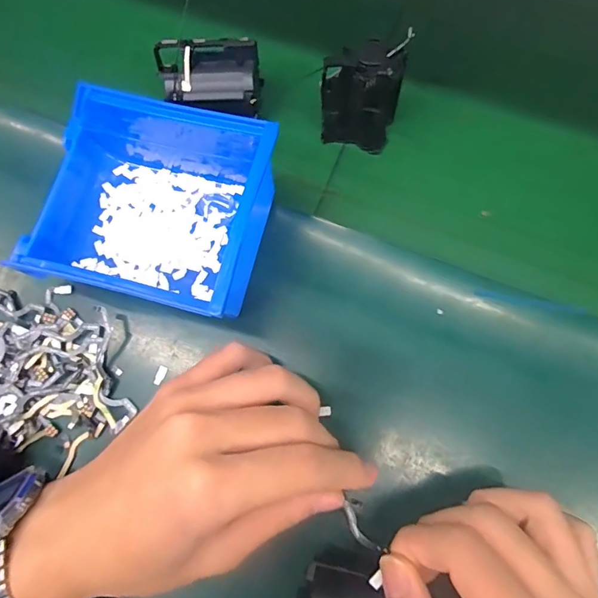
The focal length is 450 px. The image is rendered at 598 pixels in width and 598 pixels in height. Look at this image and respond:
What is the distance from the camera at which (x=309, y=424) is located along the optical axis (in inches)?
8.01

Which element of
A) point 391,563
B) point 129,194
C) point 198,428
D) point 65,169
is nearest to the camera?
point 198,428

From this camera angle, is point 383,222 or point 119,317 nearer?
point 119,317

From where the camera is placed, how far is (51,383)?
0.279 metres

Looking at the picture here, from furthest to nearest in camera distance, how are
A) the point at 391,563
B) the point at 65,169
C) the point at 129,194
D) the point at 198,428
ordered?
1. the point at 129,194
2. the point at 65,169
3. the point at 391,563
4. the point at 198,428

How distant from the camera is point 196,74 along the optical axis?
0.982 ft

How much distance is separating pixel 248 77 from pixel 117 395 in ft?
0.737

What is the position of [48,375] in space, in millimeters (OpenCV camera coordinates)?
(-154, 45, 283)

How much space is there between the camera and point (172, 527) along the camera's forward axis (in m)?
0.171

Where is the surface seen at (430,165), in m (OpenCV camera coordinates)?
(0.098, -0.101, 0.327)

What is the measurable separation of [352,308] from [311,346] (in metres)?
0.035

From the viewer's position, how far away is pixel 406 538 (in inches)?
8.16

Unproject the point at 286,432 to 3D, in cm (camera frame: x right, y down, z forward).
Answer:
(-0.5, 5.5, 19.6)

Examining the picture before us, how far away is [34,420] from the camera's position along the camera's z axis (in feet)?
0.900

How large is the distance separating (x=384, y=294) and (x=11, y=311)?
0.239 meters

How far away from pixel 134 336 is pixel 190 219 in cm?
8.3

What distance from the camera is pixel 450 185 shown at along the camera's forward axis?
1.098 ft

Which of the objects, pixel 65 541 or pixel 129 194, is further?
pixel 129 194

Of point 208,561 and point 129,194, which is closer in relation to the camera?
point 208,561

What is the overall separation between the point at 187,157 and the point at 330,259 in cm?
12.2

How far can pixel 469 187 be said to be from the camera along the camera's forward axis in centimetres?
33.8

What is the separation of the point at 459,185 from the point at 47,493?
32.1 centimetres

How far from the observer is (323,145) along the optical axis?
12.58 inches
